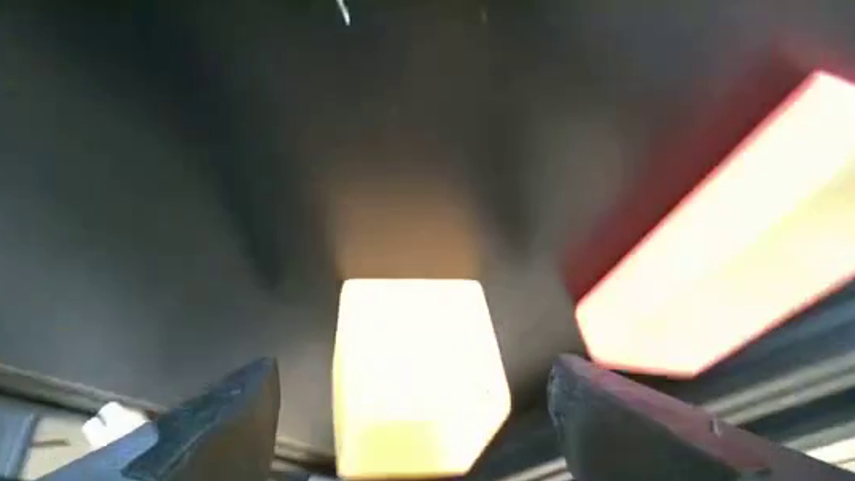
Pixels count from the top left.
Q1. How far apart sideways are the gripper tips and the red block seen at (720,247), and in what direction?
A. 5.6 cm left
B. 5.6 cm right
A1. B

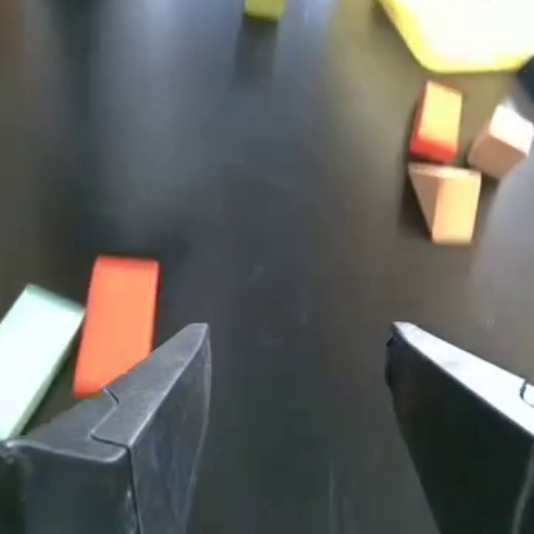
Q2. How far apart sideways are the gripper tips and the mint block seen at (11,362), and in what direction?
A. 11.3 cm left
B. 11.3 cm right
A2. A

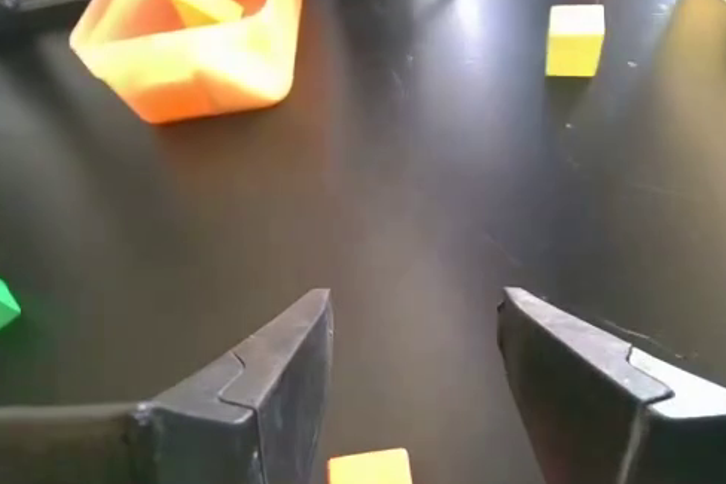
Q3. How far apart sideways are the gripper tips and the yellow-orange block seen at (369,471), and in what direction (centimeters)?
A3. 1.3 cm left.

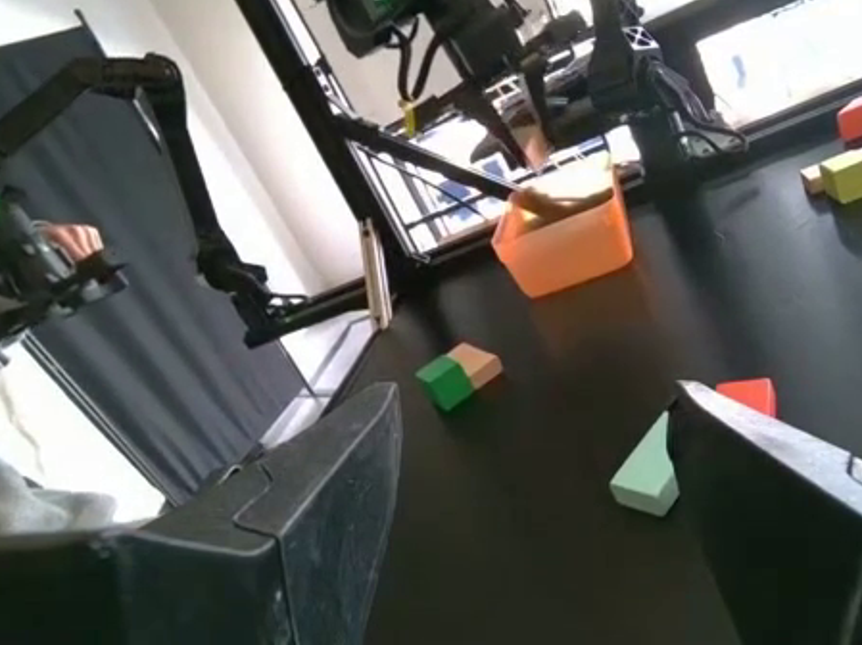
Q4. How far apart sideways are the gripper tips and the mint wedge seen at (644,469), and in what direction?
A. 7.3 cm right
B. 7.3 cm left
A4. A

